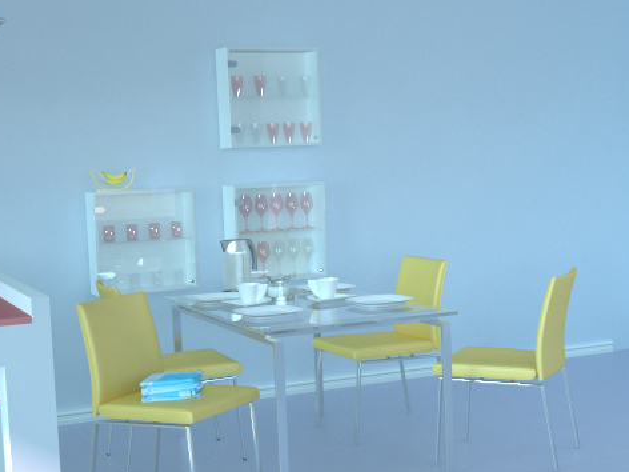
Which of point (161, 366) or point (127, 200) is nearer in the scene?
point (161, 366)

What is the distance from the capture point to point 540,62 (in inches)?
243

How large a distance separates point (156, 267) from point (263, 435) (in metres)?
0.91

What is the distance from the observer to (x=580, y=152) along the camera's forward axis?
631 centimetres

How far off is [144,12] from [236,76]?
1.61 feet

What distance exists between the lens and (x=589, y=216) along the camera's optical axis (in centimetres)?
636

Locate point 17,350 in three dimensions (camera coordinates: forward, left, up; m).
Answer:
(3.25, 0.80, -0.31)

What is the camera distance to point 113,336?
401cm

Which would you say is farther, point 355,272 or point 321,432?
point 355,272

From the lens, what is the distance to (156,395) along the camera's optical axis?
12.7ft

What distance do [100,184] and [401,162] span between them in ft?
4.93

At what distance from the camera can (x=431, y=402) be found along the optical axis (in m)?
5.39

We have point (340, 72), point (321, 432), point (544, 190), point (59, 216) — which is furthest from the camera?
point (544, 190)

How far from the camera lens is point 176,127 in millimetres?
5430

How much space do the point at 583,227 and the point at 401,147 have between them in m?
1.19

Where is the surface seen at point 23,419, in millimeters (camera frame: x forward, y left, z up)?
(3264, 792, -501)

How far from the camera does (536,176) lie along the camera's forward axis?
244 inches

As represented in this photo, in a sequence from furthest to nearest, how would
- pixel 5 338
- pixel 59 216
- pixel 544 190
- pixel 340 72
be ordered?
pixel 544 190, pixel 340 72, pixel 59 216, pixel 5 338

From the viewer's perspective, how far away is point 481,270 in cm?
611

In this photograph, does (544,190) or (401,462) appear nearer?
(401,462)

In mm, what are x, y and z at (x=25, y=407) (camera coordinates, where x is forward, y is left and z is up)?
(3266, 785, -468)

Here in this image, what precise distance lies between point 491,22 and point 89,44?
6.76 ft

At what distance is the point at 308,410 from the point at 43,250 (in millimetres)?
1365
